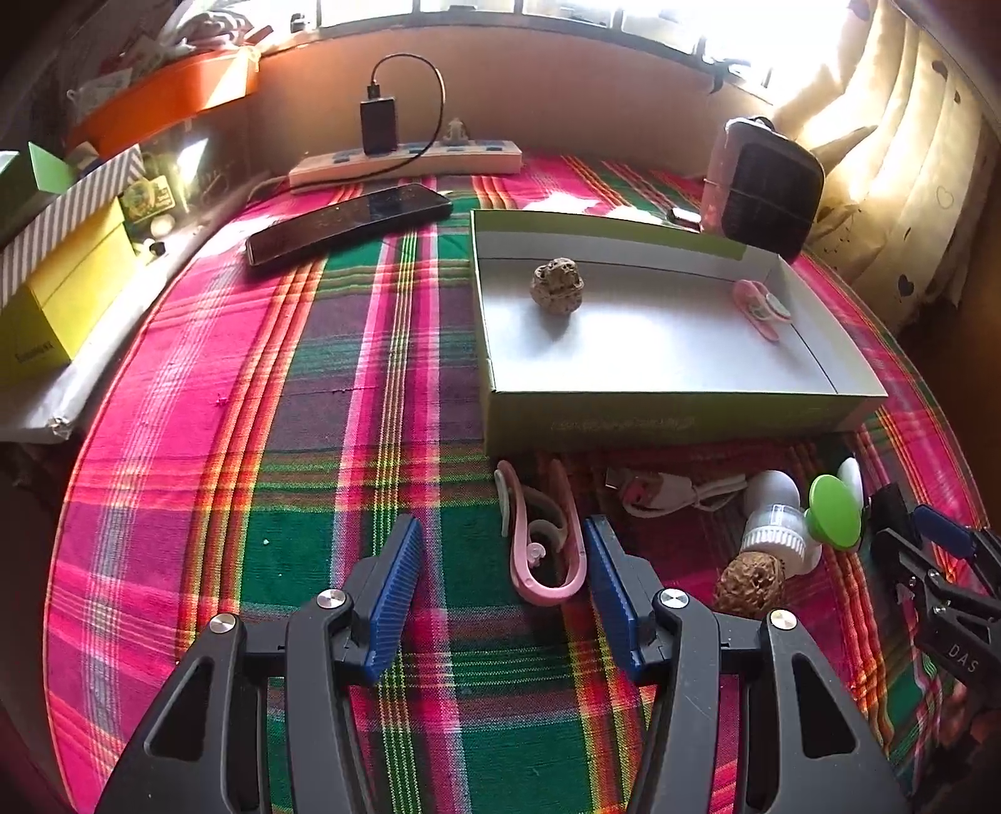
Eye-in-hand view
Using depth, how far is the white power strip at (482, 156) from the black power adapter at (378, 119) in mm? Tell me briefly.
Roughly 120 mm in a straight line.
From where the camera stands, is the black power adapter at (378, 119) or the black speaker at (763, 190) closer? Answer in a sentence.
The black speaker is closer to the camera.
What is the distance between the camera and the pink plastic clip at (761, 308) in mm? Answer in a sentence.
Its depth is about 208 mm.
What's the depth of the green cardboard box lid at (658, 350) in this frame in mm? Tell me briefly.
187 mm, roughly.
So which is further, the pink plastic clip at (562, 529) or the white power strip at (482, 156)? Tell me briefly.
The white power strip, by depth.
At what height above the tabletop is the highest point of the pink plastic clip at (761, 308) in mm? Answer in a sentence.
It reaches 24 mm.
